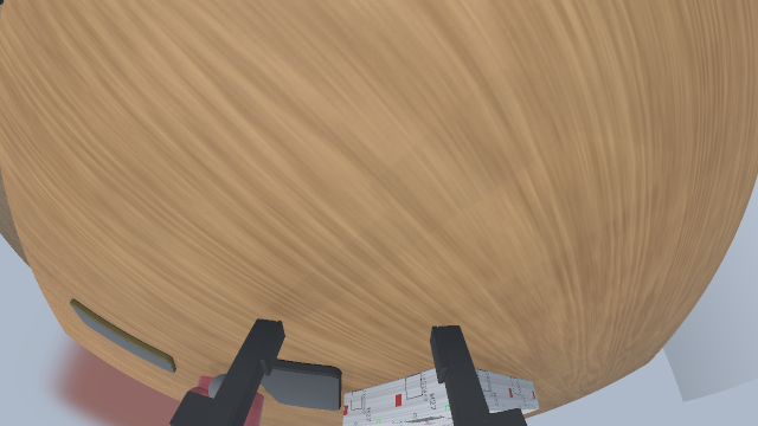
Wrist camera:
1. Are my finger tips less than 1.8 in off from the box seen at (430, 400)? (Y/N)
N
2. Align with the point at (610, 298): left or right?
right
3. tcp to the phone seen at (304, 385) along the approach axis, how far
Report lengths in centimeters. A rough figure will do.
4 cm
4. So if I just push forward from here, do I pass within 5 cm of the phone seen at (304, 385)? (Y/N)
N
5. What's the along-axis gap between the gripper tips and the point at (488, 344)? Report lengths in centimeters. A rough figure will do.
2 cm
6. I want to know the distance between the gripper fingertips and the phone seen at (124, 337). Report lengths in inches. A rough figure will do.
11 in
